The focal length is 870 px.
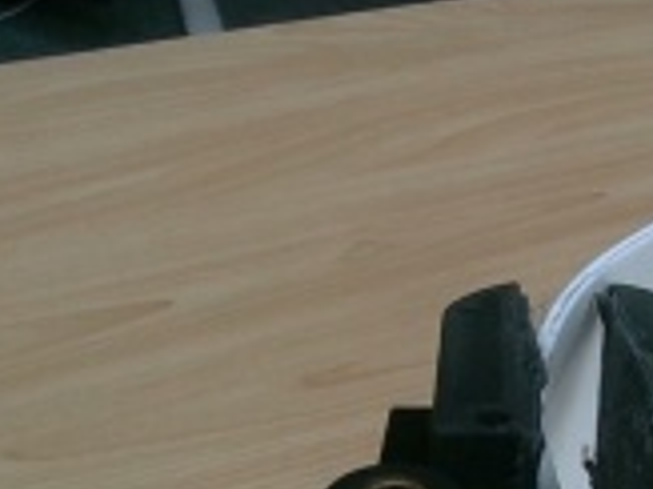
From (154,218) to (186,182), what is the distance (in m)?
0.03

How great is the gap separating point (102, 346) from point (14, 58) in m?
1.64

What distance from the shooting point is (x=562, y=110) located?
408mm

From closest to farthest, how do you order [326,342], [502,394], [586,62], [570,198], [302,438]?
[502,394] < [302,438] < [326,342] < [570,198] < [586,62]

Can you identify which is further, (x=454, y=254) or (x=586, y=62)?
(x=586, y=62)

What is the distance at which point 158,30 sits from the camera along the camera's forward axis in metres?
1.88

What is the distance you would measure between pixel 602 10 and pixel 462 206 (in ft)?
0.66

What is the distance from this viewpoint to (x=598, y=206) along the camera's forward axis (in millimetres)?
348

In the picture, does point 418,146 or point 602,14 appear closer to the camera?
point 418,146

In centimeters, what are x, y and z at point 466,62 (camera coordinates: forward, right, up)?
(44.8, 7.3, 9.2)

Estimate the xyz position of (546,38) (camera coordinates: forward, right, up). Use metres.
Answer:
(0.464, 0.119, 0.110)

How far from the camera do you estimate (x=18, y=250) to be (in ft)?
1.16

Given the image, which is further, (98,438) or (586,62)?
(586,62)

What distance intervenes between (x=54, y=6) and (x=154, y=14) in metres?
0.21

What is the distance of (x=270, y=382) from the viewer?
0.951ft

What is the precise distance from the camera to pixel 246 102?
0.43m

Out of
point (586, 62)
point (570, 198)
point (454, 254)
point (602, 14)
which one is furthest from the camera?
point (602, 14)

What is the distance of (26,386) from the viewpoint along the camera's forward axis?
29.8 cm

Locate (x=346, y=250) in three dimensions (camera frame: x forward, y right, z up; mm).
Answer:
(339, 9, -3)

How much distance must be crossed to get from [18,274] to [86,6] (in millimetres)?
1752

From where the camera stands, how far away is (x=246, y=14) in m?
1.89

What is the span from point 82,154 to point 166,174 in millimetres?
42

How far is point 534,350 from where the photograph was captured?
0.323 feet
